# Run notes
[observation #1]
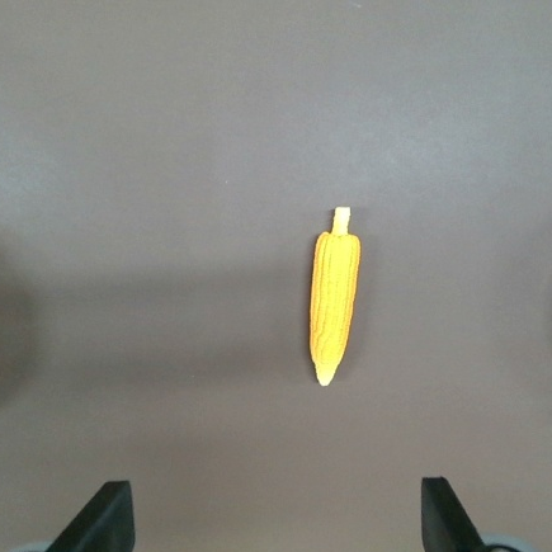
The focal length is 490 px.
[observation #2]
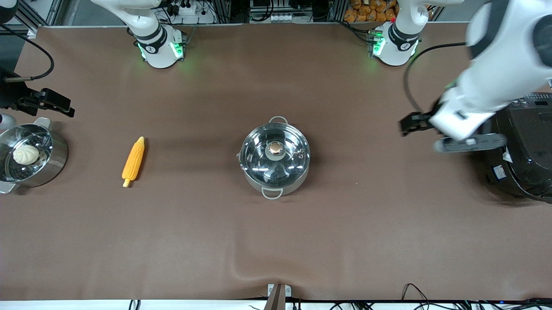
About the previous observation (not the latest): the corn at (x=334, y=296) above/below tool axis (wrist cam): up by 2.6 cm
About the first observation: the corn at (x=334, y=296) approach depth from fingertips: 39.4 cm
